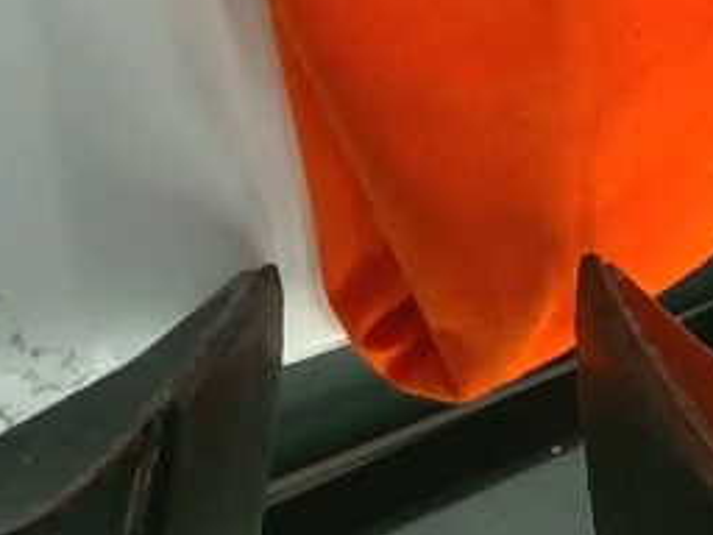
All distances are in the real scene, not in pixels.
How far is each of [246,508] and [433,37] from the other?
0.201ft

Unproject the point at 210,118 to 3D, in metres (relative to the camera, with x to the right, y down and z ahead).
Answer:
(-0.018, -0.019, 0.138)

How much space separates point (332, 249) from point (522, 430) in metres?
0.07

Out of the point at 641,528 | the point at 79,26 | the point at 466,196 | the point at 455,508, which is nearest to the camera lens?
the point at 641,528

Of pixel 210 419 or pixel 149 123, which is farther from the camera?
pixel 149 123

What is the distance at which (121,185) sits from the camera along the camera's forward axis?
13.6cm

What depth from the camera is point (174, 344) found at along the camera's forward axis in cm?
11.7

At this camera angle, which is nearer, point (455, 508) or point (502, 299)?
point (502, 299)

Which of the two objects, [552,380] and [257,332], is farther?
[552,380]

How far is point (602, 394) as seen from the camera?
125mm

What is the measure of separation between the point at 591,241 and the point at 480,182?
23 mm

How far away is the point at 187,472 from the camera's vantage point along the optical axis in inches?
3.85

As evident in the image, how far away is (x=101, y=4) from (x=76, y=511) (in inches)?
2.67

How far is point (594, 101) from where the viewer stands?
0.496ft

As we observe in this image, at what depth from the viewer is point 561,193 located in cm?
15.4

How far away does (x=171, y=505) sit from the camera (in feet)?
0.30

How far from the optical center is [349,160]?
147 millimetres

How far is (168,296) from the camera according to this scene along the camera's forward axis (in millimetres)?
147

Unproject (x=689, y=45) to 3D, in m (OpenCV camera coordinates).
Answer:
(0.050, -0.033, 0.159)

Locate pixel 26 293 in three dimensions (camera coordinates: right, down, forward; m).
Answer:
(-0.040, 0.003, 0.136)

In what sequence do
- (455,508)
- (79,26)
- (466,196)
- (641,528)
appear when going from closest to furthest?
(641,528)
(79,26)
(466,196)
(455,508)

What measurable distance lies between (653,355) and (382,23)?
2.14 inches

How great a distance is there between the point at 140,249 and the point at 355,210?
0.03 m
